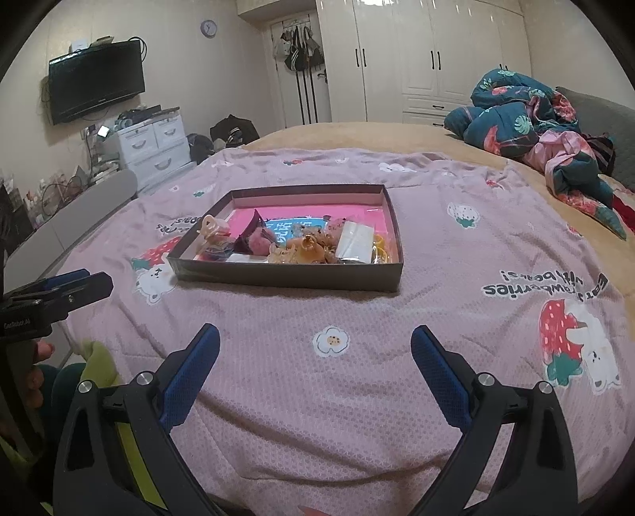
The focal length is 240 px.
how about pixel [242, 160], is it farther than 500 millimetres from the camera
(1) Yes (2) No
1
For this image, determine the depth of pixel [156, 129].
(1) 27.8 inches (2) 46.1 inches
2
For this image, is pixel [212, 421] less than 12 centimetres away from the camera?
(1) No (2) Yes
1
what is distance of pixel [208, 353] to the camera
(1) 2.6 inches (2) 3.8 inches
2
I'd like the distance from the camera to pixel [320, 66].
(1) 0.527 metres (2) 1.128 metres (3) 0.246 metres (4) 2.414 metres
4
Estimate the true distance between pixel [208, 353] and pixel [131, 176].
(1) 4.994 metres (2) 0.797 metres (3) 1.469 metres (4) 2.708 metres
3
